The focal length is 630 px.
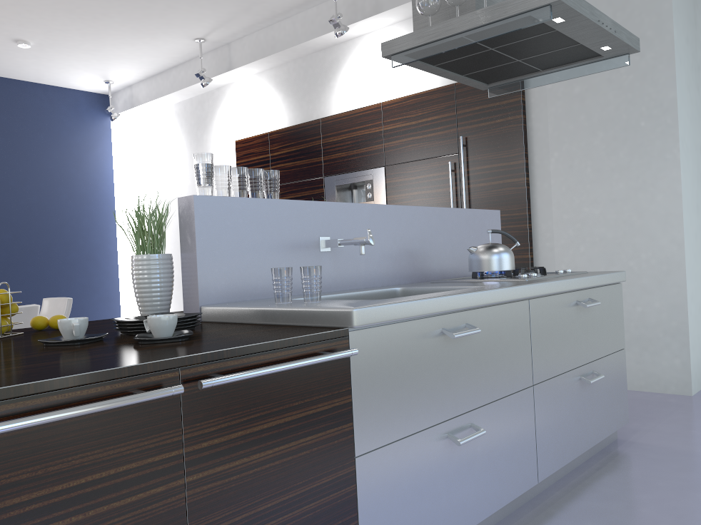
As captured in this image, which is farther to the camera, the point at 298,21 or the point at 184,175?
the point at 184,175

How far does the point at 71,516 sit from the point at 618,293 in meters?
2.93

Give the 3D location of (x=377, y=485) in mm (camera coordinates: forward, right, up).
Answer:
(1827, 77, -644)

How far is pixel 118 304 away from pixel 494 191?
580 centimetres

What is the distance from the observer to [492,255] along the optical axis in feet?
9.73

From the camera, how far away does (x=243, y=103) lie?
7.33m

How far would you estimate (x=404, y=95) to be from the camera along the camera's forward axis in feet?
19.0

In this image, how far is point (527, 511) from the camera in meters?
2.53

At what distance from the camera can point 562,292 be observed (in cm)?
284

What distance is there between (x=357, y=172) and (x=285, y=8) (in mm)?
1724

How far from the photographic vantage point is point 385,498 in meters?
1.85

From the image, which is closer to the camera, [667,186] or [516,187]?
[667,186]

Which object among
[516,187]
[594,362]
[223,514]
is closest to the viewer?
[223,514]

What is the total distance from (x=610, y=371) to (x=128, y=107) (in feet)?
23.9

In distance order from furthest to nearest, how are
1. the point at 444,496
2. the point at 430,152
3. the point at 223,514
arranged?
the point at 430,152 > the point at 444,496 > the point at 223,514

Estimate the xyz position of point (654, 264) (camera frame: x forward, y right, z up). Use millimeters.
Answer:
(4410, 2123, -12)

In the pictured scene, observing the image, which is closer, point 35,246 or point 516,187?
point 516,187

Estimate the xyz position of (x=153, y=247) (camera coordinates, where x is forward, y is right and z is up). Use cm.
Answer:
(233, -72, 6)

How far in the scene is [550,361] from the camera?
8.87ft

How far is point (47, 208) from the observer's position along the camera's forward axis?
8.11 m

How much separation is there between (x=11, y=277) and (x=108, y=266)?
4.14ft

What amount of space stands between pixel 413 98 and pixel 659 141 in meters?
2.13

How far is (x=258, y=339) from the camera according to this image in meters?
1.61
